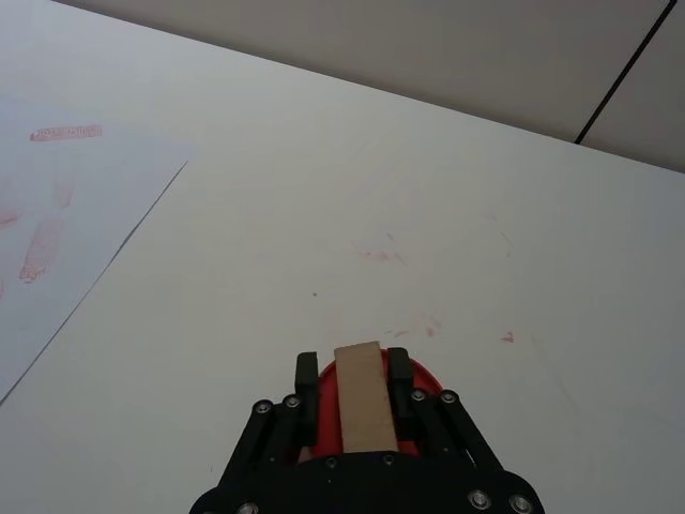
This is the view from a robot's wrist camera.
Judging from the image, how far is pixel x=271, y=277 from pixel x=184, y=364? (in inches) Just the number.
2.5

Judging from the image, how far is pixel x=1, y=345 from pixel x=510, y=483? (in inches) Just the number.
8.8

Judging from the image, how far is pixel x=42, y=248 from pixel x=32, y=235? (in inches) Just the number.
0.5

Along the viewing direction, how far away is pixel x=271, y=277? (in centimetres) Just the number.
23.8

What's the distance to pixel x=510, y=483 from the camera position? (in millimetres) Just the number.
101

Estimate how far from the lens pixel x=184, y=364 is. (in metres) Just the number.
0.204

